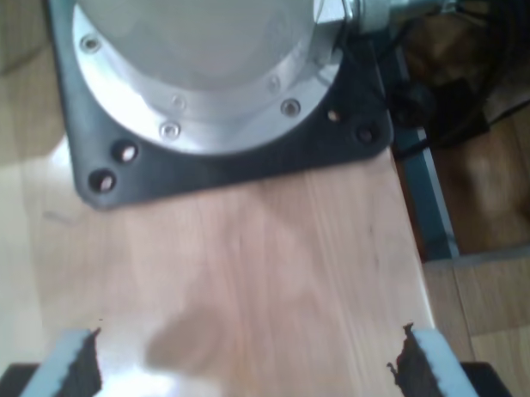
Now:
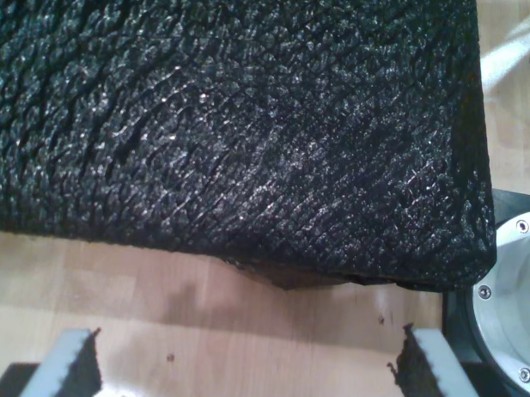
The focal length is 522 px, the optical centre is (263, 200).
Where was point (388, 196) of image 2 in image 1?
out of view
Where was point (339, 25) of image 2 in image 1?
out of view
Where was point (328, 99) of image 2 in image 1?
out of view
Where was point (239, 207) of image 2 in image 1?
out of view
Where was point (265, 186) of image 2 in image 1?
out of view
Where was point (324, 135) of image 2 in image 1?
out of view
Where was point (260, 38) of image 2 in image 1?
out of view
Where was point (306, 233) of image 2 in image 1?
out of view
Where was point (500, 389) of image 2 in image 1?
on the gripper
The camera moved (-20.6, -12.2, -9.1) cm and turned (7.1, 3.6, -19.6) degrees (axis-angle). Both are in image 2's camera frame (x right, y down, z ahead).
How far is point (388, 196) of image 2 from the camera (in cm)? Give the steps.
In image 1: out of view, so can't triangulate
Estimated depth ≈ 24.4 cm
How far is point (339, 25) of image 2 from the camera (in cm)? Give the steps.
In image 1: out of view, so can't triangulate
Estimated depth ≈ 27.5 cm
